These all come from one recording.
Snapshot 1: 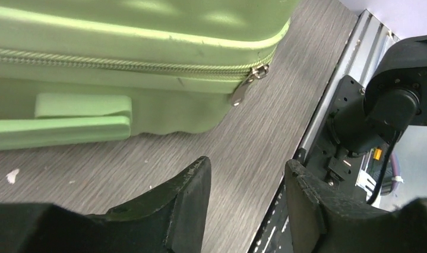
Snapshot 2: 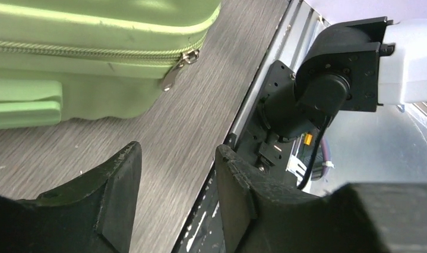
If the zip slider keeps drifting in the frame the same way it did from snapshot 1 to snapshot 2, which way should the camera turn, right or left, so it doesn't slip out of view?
Left
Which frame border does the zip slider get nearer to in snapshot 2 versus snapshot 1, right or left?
Left
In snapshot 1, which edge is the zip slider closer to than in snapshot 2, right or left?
Right
